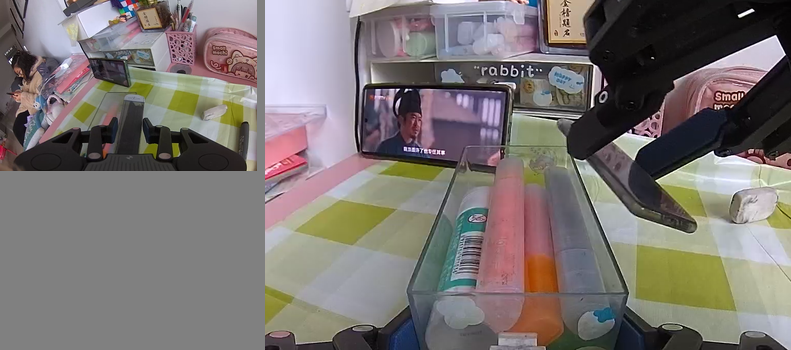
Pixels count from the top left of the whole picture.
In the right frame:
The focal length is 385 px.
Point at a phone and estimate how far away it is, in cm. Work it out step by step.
Pixel: (436, 126)
Edges: (433, 83), (433, 165)
Span in the image = 165 - 83 = 82 px
Real span ≈ 7.5 cm
Distance from the camera = focal length × real span / span in the image = 385 × 7.5 / 82 = 35.2 cm
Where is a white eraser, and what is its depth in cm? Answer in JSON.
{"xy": [753, 203], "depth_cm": 24.4}
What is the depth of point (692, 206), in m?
0.276
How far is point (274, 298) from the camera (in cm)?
17.0
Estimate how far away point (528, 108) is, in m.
0.325
